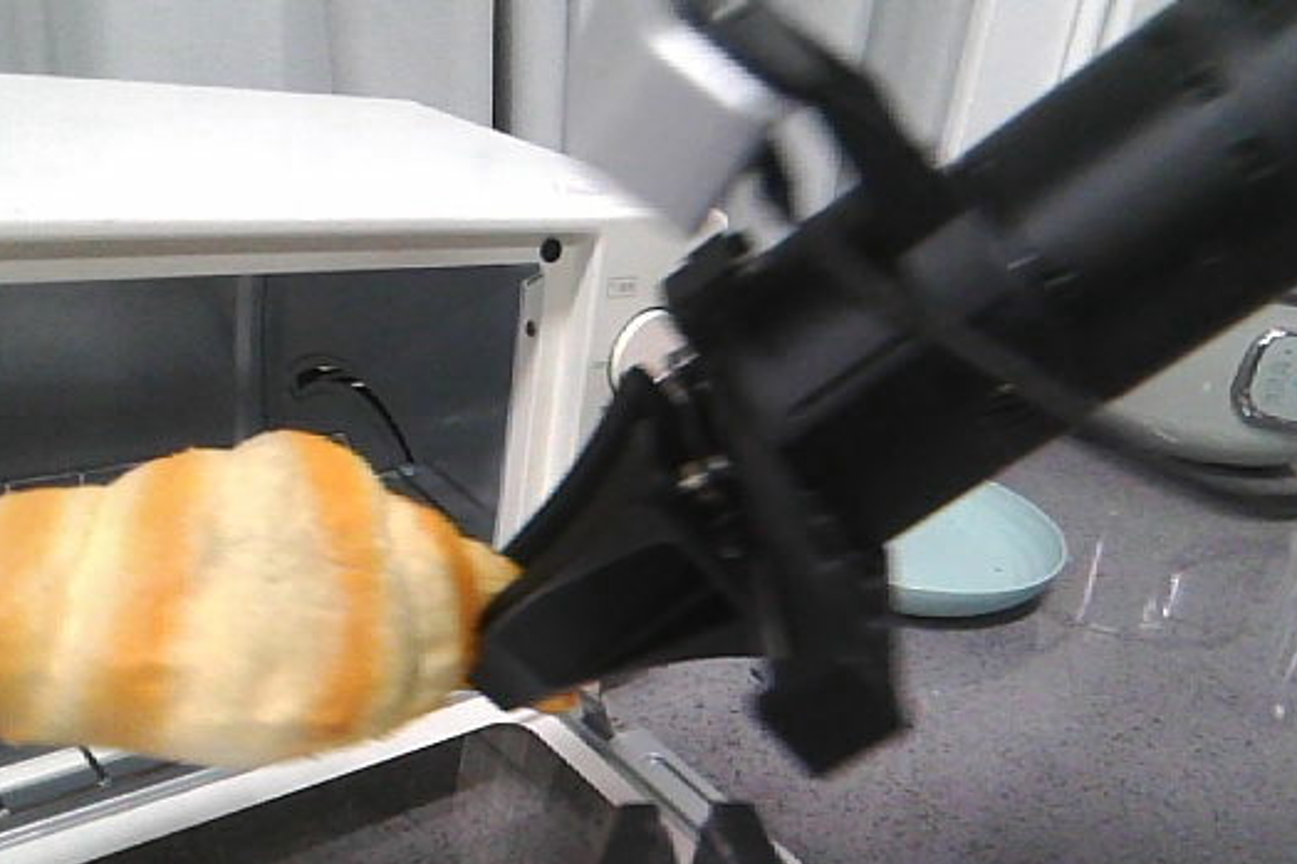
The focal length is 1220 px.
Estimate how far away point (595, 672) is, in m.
0.272
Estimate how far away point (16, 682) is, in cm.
22.7
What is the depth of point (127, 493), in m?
0.241
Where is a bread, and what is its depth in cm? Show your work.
Position in the image: (194, 595)
Edges: (206, 449), (206, 763)
Size in the image = 763 - 449 = 314 px
Real size: about 6.3 cm
Depth = focal length * real size / size in the image = 1220 * 6.3 / 314 = 24.5 cm
